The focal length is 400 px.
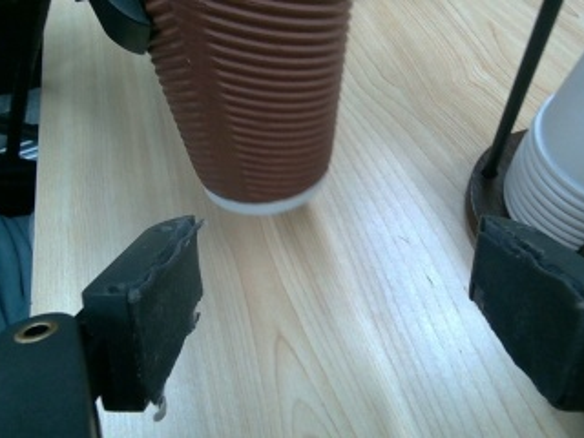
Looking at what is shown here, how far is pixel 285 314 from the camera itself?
199 mm

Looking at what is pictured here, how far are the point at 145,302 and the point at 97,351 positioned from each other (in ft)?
0.034

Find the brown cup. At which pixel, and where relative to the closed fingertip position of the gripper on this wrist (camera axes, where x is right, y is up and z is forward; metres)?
(250, 101), offset (-0.026, 0.045, 0.020)

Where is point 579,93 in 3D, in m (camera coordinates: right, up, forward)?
(0.106, 0.046, 0.142)

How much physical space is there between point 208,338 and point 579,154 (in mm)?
180

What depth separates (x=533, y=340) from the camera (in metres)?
0.075

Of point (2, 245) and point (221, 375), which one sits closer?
point (221, 375)

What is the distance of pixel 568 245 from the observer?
6.68 inches

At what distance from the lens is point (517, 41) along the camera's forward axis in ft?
0.926

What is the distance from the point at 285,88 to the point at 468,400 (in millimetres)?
148

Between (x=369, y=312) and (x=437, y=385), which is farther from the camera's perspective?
(x=369, y=312)

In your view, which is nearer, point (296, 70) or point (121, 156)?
point (296, 70)

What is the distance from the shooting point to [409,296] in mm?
195

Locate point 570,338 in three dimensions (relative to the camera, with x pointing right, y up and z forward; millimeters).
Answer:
(47, -20, 65)

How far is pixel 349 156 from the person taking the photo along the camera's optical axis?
0.811 ft

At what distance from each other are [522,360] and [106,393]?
8.0cm

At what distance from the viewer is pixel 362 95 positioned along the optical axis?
274 millimetres

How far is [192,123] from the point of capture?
0.146m
